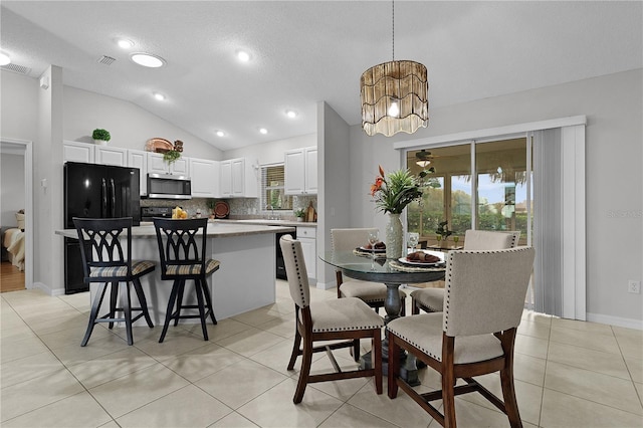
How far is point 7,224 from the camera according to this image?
7.14 metres

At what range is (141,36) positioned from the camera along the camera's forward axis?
357cm

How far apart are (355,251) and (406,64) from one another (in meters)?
1.41

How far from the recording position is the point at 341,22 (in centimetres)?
305

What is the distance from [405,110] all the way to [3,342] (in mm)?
3795

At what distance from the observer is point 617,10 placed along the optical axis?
256 centimetres

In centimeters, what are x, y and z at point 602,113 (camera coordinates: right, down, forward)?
(273, -98, 318)

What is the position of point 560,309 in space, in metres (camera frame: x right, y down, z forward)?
(2.48, 1.00, 3.40)

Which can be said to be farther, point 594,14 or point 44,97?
point 44,97

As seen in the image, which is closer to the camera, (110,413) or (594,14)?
(110,413)

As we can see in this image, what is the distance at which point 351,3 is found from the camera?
9.25ft

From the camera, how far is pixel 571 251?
10.9 feet

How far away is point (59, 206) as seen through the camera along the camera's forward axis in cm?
422

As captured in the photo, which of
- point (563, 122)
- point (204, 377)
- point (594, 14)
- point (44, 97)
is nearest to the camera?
point (204, 377)

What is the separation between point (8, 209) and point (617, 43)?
34.4ft

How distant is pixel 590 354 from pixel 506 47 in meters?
2.73

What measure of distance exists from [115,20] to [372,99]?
113 inches

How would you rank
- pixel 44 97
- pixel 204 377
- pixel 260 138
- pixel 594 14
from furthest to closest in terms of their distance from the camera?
pixel 260 138
pixel 44 97
pixel 594 14
pixel 204 377

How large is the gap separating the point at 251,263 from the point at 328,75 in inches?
93.9

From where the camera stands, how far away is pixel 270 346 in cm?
271

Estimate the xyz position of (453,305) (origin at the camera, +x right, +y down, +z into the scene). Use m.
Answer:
(0.59, 0.41, 1.46)

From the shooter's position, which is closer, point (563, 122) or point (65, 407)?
point (65, 407)

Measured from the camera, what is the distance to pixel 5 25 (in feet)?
11.3
